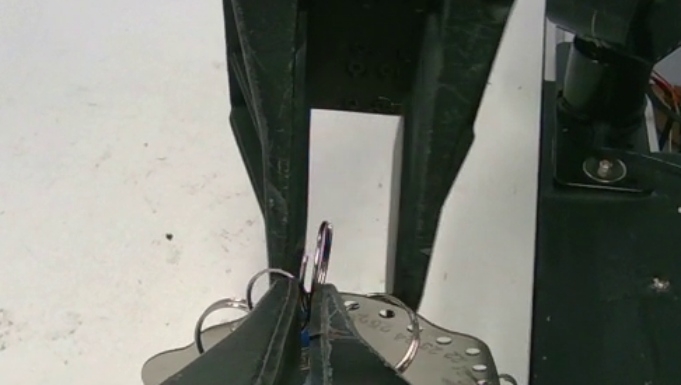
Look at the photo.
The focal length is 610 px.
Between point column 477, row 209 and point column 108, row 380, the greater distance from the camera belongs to point column 477, row 209.
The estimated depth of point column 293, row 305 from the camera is 0.123 metres.
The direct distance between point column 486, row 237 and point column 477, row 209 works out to 0.028 metres.
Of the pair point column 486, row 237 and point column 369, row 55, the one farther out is point column 486, row 237.
